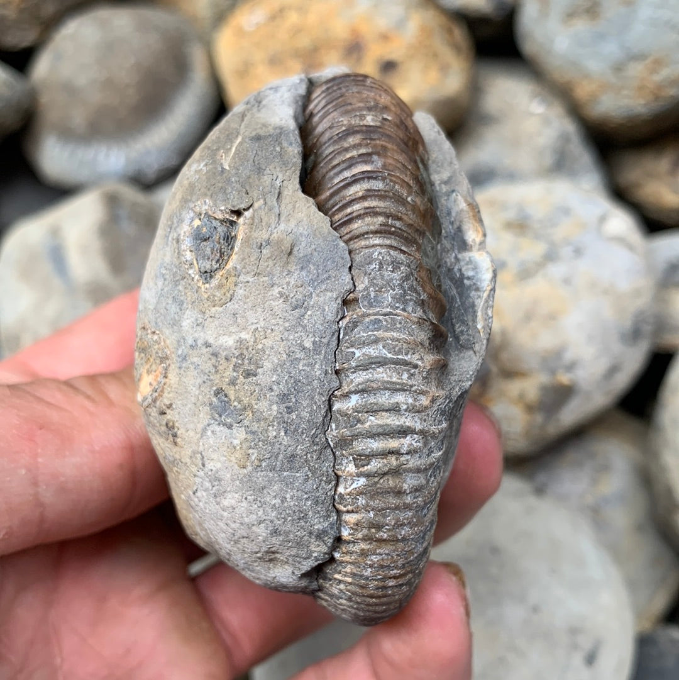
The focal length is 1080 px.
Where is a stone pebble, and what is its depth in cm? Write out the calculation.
Pixel: (561, 308)
Endpoints: (552, 441), (571, 183)
Span in the image = √((571 − 552)² + (441 − 183)²) = 259 px
Actual span ≈ 5.4 cm
Depth = focal length × actual span / span in the image = 1080 × 5.4 / 259 = 22.5 cm
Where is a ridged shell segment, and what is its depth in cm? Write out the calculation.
Pixel: (379, 346)
Endpoints: (367, 77), (387, 616)
Span in the image = √((387 − 367)² + (616 − 77)²) = 539 px
Actual span ≈ 7.3 cm
Depth = focal length × actual span / span in the image = 1080 × 7.3 / 539 = 14.6 cm
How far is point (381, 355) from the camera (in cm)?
14.2
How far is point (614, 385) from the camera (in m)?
0.230
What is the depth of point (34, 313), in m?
0.263
